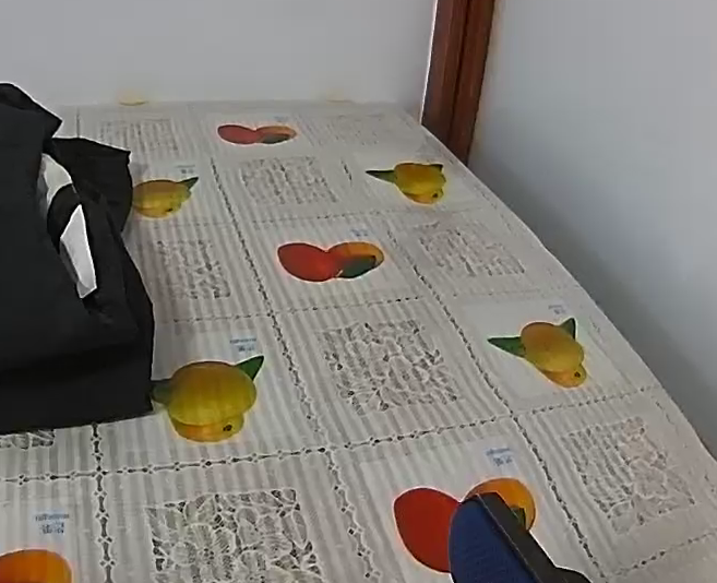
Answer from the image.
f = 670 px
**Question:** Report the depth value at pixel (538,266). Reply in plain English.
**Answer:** The estimated depth of pixel (538,266) from the camera is 22 in.

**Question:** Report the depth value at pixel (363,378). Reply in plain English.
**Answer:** The estimated depth of pixel (363,378) from the camera is 16 in.

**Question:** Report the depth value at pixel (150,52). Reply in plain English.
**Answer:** The estimated depth of pixel (150,52) from the camera is 27 in.

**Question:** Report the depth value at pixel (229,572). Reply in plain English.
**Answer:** The estimated depth of pixel (229,572) from the camera is 11 in.

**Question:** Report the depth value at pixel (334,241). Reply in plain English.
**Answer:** The estimated depth of pixel (334,241) from the camera is 21 in.

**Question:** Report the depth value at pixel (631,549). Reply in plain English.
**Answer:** The estimated depth of pixel (631,549) from the camera is 13 in.

